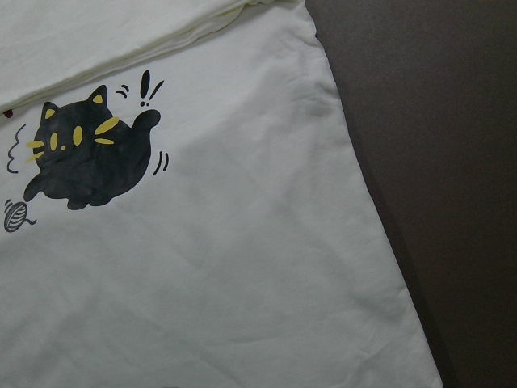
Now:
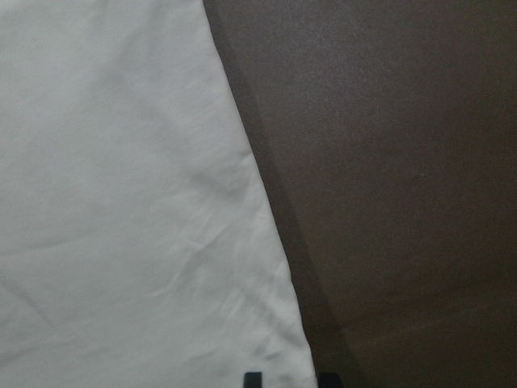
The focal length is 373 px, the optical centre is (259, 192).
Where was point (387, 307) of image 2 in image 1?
out of view
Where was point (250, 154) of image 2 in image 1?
[404, 289]
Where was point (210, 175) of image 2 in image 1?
[371, 300]
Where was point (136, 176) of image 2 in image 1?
[310, 294]
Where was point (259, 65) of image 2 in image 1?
[405, 208]
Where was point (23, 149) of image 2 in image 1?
[218, 262]
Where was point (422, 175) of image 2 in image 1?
out of view
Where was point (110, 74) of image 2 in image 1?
[280, 206]
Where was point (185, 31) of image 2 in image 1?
[340, 173]
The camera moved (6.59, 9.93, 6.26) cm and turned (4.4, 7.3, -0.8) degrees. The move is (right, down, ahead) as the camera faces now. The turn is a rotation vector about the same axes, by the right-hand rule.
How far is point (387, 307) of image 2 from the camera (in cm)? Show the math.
Match in image 1: out of view, so can't triangulate
Depth by eye: about 15.7 cm
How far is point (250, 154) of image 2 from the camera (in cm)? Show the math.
Match in image 1: (404, 289)
Lens distortion: small
With the camera's turn undone = (404, 289) rotated by (-4.4, -7.3, 0.8) degrees = (353, 317)
Parallax in y = 317 - 154 = 163 px
Pixels from centre = 317 - 192 = 125 px
Depth = (focal length * move down - pixels from centre * move ahead) / parallax = (373 * 9.93 - 125 * 6.26) / 163 = (3703.89 - 782.5) / 163 = 2921.39 / 163 = 17.9 cm
